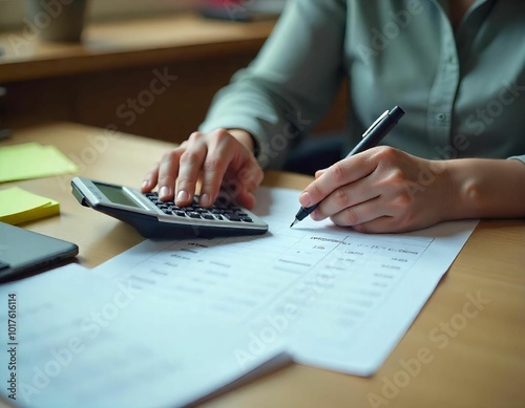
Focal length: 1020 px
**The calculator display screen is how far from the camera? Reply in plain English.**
Estimated at 80.0 centimetres.

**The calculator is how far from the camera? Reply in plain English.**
Estimated at 78.5 centimetres.

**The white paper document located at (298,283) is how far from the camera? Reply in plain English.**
Estimated at 70.7 centimetres.

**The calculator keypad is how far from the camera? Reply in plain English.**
Estimated at 81.0 centimetres.

